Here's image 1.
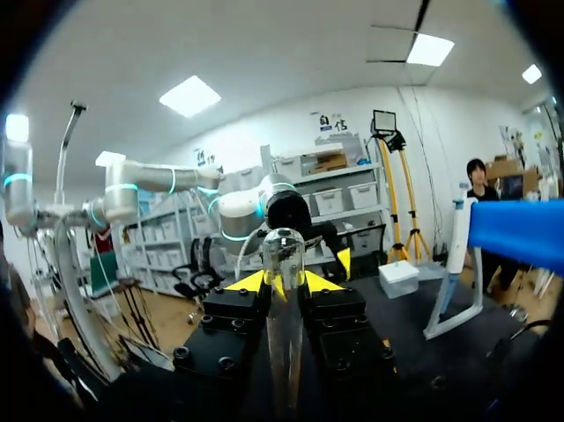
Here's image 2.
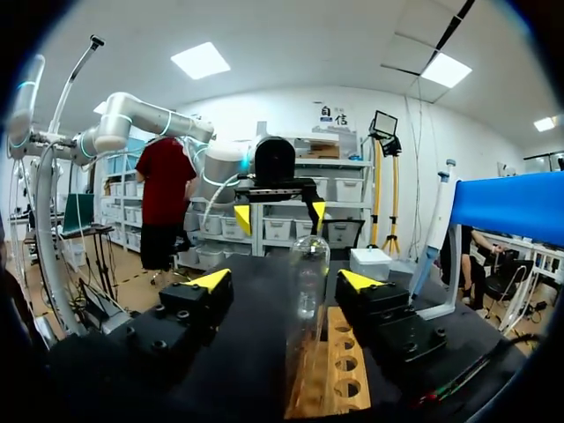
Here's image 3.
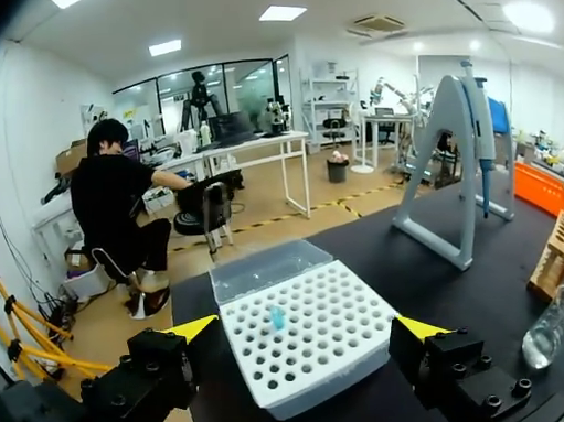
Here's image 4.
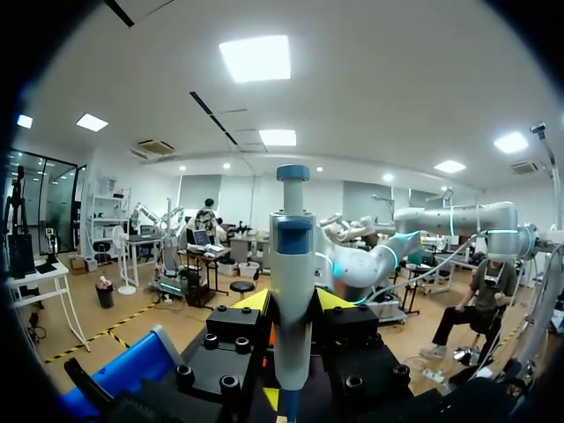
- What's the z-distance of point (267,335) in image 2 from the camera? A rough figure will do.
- 26 centimetres
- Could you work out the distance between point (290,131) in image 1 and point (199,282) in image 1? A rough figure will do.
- 217 centimetres
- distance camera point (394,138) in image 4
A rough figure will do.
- 251 centimetres
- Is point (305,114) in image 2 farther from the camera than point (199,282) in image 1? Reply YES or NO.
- YES
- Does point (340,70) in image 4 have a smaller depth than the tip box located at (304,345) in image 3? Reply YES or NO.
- NO
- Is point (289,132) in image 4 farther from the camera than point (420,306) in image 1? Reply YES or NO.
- YES
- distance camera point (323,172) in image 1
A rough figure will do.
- 183 centimetres
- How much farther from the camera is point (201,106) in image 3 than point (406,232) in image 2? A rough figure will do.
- 49 centimetres
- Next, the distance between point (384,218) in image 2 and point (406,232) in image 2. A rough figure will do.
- 41 centimetres
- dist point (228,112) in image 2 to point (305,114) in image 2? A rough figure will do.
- 115 centimetres
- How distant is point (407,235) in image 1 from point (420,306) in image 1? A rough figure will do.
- 203 centimetres
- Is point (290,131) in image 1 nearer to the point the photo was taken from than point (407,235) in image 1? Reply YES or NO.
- NO
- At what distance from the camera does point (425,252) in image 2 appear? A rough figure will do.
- 23 centimetres
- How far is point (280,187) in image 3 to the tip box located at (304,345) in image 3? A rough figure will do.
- 271 centimetres
